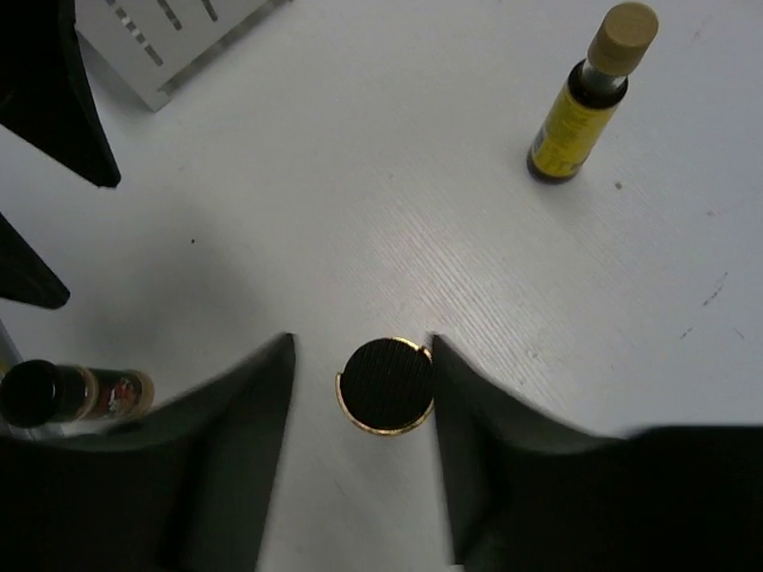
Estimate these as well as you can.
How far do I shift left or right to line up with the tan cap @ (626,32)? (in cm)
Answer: 13.4 cm right
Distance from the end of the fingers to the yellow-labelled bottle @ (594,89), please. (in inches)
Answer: 9.3 in
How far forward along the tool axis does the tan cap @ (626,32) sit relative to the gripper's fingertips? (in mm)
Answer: 180 mm
